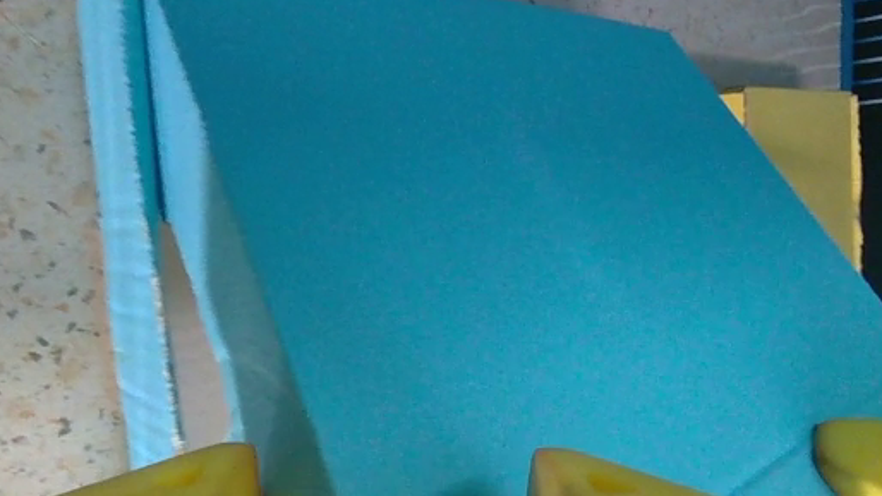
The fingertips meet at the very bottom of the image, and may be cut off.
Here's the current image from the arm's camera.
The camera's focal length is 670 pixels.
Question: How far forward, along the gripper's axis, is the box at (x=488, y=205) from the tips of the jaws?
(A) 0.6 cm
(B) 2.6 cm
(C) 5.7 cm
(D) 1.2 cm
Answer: C

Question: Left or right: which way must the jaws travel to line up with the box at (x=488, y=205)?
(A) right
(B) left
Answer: A

